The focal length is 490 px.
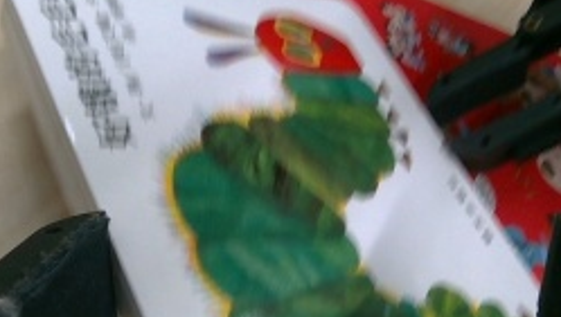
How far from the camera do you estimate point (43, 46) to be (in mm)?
105

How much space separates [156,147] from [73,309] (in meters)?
0.041

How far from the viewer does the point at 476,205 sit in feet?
0.542

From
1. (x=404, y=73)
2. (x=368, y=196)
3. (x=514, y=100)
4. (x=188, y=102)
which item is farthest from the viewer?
(x=514, y=100)

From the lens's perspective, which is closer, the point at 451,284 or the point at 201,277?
the point at 201,277

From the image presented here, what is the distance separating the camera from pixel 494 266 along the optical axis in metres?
0.152

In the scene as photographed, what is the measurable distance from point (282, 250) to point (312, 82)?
0.071 m

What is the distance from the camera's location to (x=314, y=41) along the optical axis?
0.172 m

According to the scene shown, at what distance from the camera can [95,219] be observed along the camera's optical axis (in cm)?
8.4

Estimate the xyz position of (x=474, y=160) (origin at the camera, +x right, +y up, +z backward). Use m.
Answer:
(0.068, -0.001, -0.171)

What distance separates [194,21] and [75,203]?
65mm

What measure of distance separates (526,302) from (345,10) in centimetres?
12.4

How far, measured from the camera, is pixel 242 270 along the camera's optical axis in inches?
3.80

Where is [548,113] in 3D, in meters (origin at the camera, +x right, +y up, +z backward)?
(0.090, 0.015, -0.164)

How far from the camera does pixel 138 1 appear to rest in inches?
5.24

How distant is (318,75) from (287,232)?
0.071 m

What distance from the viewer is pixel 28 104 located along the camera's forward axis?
5.74 inches

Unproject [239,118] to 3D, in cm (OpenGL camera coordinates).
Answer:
(-1.0, 1.0, -12.6)

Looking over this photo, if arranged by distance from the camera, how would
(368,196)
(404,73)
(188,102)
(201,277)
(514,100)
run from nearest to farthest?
(201,277), (188,102), (368,196), (404,73), (514,100)

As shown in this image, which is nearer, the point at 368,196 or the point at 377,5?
the point at 368,196

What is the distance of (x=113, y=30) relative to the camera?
12.0cm

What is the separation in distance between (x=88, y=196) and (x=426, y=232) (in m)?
0.097

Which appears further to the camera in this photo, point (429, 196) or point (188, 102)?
point (429, 196)
